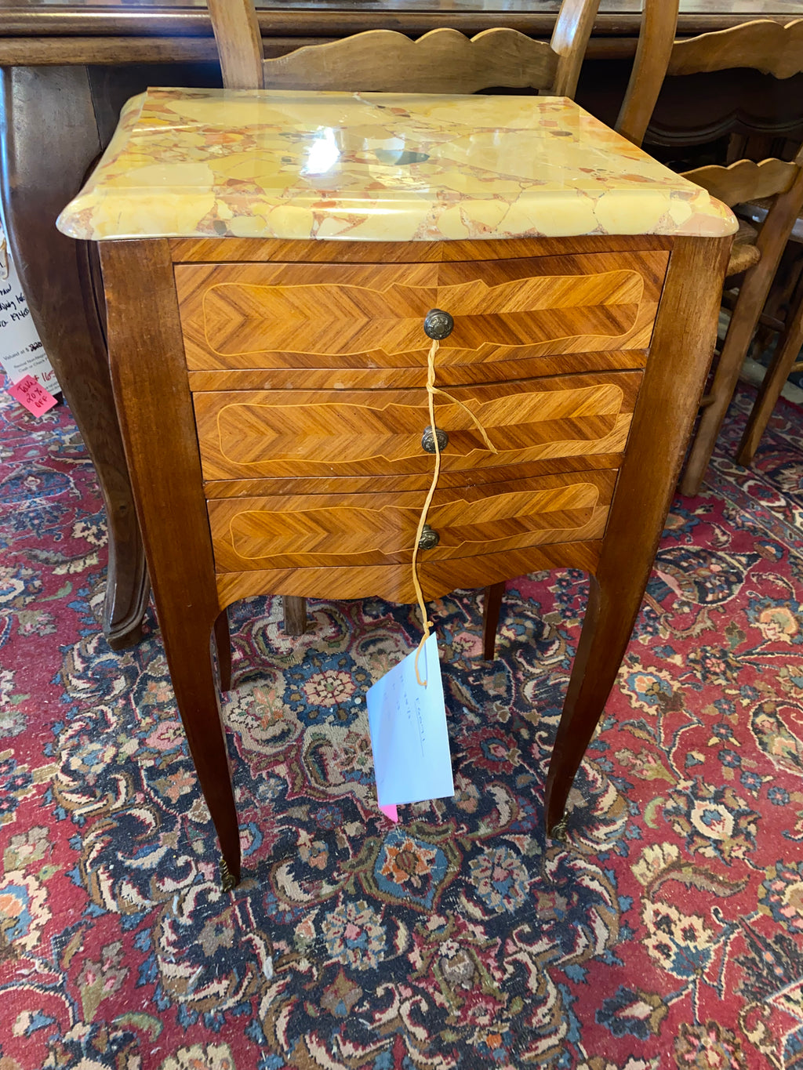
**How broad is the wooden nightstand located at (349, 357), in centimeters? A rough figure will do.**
41 centimeters

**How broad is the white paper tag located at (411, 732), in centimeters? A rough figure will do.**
7 centimeters

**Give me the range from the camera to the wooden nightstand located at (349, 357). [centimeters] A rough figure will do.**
67 centimeters

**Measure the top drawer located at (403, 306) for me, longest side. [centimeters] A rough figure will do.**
31 centimeters

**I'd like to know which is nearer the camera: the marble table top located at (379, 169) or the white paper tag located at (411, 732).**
The marble table top

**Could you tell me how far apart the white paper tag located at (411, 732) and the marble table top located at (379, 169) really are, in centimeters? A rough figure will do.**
45 centimeters

